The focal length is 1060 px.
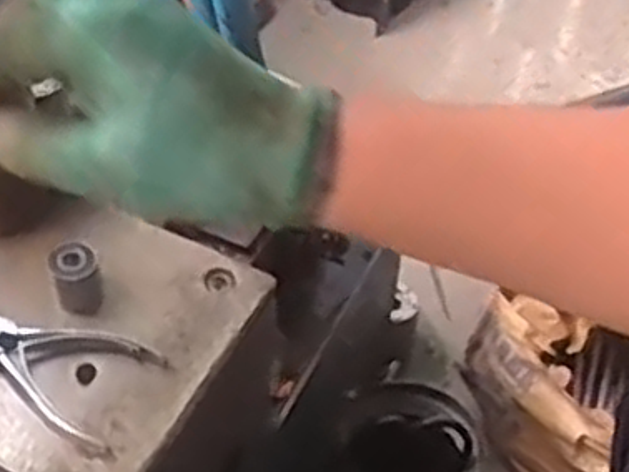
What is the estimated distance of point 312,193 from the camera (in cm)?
41.0

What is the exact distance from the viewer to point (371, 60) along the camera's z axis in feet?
4.83

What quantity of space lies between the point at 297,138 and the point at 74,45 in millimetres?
92

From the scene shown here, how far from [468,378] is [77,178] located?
2.413 ft

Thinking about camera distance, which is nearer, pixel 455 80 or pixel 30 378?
pixel 30 378

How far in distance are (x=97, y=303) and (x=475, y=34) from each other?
107.4 centimetres

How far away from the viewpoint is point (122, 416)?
0.57 meters

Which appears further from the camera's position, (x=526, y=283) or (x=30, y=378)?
(x=30, y=378)

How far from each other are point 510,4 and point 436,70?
0.779ft

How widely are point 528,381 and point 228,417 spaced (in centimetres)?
33.9

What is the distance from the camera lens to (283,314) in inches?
34.39

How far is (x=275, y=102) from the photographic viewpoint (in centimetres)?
41.4

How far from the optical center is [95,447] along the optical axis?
1.830 feet

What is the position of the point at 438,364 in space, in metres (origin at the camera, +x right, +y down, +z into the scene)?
(0.132, 0.139, 1.176)

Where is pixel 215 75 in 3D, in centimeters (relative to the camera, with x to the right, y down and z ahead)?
(-3.8, -6.2, 40.2)

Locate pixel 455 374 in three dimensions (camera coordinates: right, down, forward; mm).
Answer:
(142, 142, 1115)

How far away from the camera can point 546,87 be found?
1467 mm

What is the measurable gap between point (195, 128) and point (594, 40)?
4.229 ft

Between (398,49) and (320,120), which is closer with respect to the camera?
(320,120)

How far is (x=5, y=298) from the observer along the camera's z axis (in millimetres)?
624

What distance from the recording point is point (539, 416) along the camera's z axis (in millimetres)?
963

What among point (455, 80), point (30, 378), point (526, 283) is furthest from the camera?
point (455, 80)

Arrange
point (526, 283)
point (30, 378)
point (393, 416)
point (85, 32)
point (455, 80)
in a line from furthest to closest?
point (455, 80) > point (393, 416) > point (30, 378) > point (526, 283) > point (85, 32)
